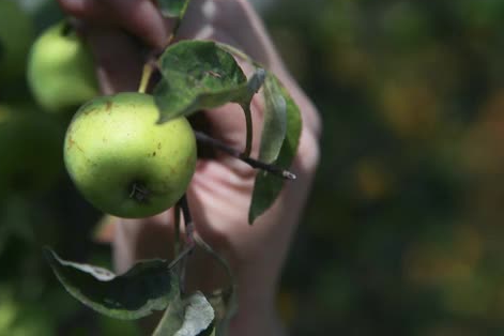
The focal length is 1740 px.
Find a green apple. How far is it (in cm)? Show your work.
Pixel: (128, 155)
Endpoints: (70, 124), (186, 185)
Size in pixels = sqrt((186 - 70)^2 + (185 - 124)^2) = 131 px
Real size ≈ 5.7 cm
Distance = focal length * real size / size in pixels = 1740 * 5.7 / 131 = 75.7 cm
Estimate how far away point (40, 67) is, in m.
0.930
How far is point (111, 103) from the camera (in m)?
0.758
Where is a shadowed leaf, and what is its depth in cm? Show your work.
Pixel: (275, 144)
Endpoints: (253, 222), (285, 90)
Size in pixels = sqrt((285 - 253)^2 + (222 - 90)^2) = 136 px
Real size ≈ 6.1 cm
Distance = focal length * real size / size in pixels = 1740 * 6.1 / 136 = 78.0 cm
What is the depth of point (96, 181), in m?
0.764
